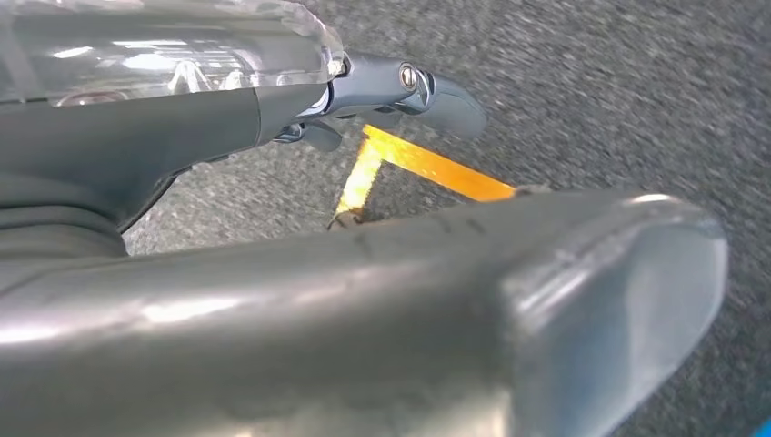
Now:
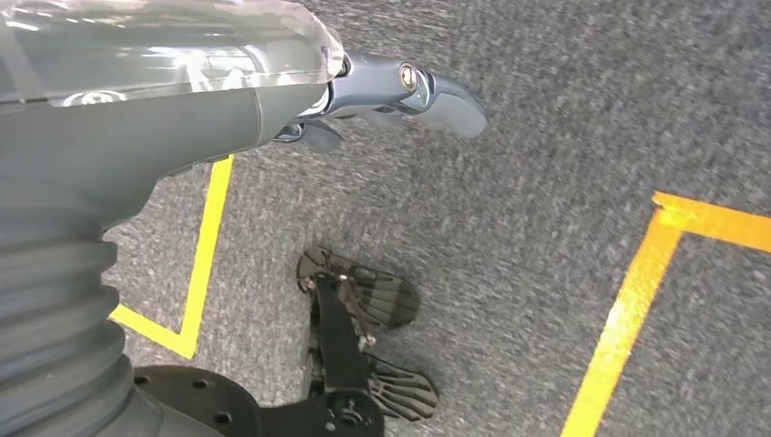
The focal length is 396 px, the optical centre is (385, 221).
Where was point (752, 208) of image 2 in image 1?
out of view
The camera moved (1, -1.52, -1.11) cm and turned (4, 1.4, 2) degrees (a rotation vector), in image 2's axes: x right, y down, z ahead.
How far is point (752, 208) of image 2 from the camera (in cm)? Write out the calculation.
Same point in image 1: out of view, so can't triangulate
Depth by eye: about 32.0 cm
